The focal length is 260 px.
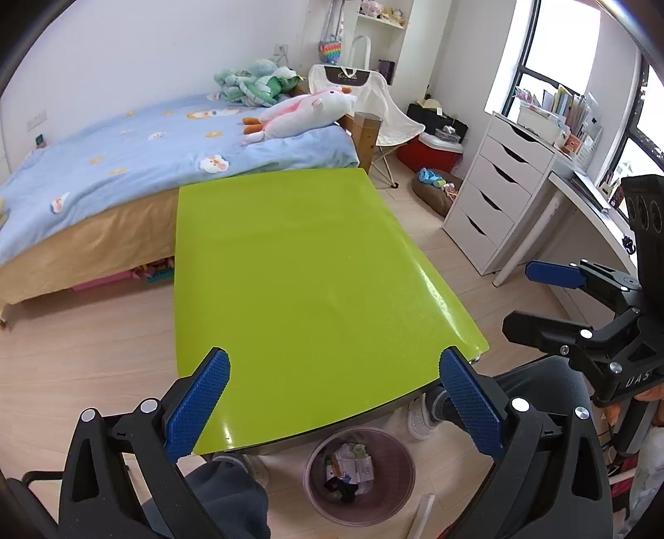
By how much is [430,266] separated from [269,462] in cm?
60.1

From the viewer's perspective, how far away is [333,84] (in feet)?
3.816

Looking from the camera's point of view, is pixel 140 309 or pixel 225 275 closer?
pixel 225 275

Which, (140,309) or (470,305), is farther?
(470,305)

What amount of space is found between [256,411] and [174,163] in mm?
634

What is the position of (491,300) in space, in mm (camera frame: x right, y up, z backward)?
(697, -86, -984)

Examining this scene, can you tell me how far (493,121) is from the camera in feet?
2.506

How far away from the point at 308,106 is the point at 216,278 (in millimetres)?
580

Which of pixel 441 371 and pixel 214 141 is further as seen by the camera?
pixel 214 141

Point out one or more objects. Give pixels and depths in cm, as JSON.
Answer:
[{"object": "trash", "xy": [348, 471], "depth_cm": 48.6}]

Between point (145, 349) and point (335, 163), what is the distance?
2.664ft

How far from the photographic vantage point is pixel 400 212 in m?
1.281

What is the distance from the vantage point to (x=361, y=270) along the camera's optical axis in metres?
0.436

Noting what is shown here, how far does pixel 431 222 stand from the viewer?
4.183 ft

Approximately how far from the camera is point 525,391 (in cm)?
26.9

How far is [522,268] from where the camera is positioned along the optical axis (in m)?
1.196

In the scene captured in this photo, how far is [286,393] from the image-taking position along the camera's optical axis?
0.284 metres

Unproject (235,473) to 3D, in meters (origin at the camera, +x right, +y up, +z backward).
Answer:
(-0.159, -0.308, -0.300)
